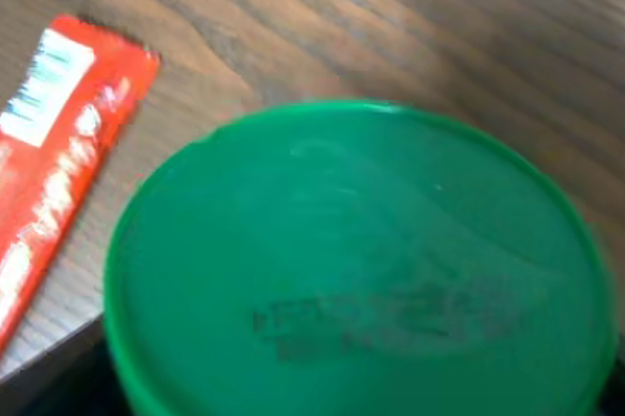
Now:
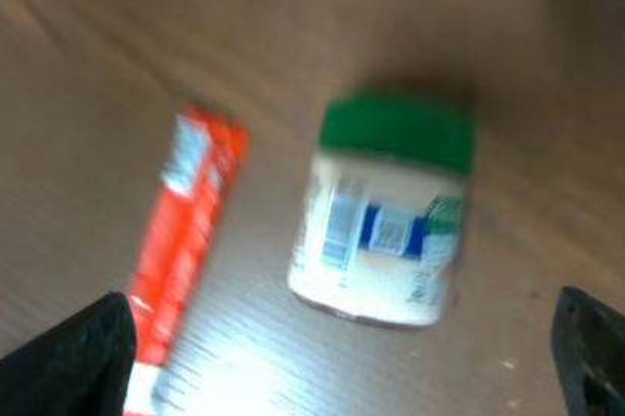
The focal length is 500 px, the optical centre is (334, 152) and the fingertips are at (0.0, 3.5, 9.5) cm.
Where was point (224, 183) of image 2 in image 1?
[107, 130]
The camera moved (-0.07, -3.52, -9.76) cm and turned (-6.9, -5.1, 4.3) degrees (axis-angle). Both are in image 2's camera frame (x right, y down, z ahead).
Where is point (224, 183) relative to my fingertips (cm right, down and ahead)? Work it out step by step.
Same point in image 1: (107, 130)
Lens distortion: small
Without the rotation = (107, 130) rotated by (6.9, 5.1, -4.3) degrees = (154, 86)
Disparity in y = 86 - 183 = -97 px
Pixels from centre = 86 - 152 = -66 px
Depth = (focal length × move down - pixels from centre × move ahead) / disparity = (500 × (-3.52) - (-66) × (-9.76)) / (-97) = (-1760 - 644.16) / (-97) = -2404.16 / (-97) = 24.8 cm
Right of the camera = (x - centre x) × depth / focal length = (224 - 334) × 24.8 / 500 = -5.5 cm
Down from the camera = (y - centre y) × depth / focal length = (183 - 152) × 24.8 / 500 = 1.5 cm
Offset = (right, down, depth) - fingertips = (-5.5, 1.5, 24.8) - (0.0, 3.5, 9.5) = (-5.5, -2.0, 15.3) cm
Between the fingers? no
